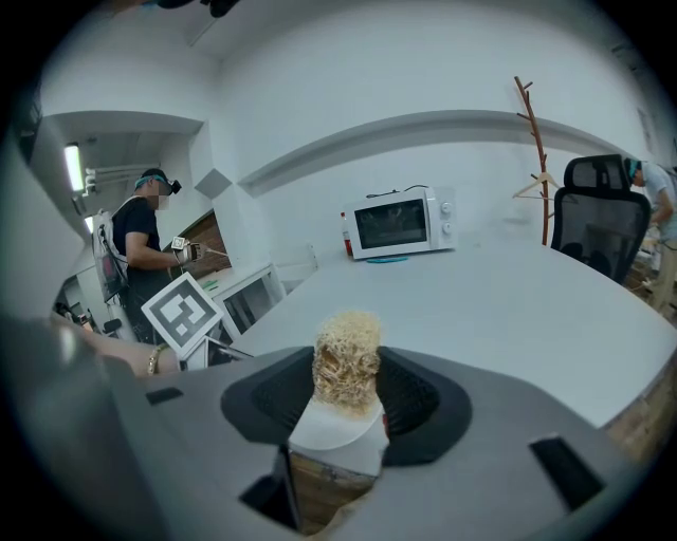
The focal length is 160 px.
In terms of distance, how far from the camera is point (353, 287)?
0.463 metres

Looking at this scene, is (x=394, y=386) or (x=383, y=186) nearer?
(x=394, y=386)

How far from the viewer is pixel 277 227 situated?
1303 millimetres

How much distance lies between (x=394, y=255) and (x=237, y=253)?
1.396 m

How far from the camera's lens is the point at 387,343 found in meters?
0.239

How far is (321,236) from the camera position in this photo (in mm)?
1209

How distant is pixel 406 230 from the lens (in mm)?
587

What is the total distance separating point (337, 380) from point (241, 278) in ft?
3.415

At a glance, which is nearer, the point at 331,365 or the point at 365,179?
the point at 331,365

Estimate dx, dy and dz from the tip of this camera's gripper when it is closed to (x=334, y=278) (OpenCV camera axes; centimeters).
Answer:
(-2.2, -2.4, 46.5)

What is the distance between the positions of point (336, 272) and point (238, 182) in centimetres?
123.6

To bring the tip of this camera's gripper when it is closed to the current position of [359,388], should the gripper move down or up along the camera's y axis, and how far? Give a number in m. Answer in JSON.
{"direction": "down", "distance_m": 0.030}

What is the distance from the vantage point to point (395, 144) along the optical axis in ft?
2.761

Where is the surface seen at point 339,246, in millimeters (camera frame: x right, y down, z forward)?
(-29, -178, 1193)

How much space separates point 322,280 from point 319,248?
28.00 inches

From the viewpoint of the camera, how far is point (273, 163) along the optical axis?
99.3 centimetres

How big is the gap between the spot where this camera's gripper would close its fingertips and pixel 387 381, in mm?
44

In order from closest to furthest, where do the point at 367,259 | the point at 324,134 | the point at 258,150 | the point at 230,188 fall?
1. the point at 367,259
2. the point at 324,134
3. the point at 258,150
4. the point at 230,188

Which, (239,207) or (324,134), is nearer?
(324,134)

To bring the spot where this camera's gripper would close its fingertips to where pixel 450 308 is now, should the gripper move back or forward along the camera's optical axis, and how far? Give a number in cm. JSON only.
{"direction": "forward", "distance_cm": 16.9}

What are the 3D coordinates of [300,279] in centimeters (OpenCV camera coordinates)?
(-28.6, 6.3, 106.9)

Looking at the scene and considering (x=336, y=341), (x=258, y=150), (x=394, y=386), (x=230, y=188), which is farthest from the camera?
(x=230, y=188)

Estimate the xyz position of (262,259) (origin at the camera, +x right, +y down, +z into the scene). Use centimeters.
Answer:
(-71.4, -9.7, 133.7)

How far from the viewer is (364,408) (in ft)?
0.320

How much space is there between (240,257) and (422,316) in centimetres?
155.6

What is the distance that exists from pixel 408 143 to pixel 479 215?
65.1cm

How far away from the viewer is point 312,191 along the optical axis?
110.7 centimetres
